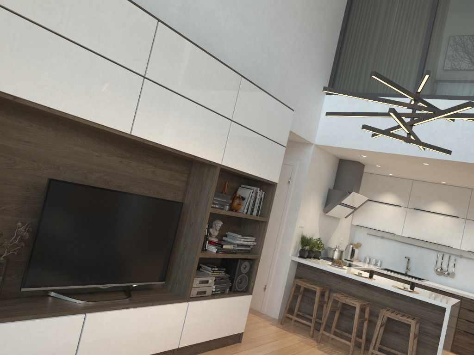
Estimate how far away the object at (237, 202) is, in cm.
400.5
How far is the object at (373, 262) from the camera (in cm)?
715.4
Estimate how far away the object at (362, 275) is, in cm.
509.8
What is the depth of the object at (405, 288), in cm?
475.6
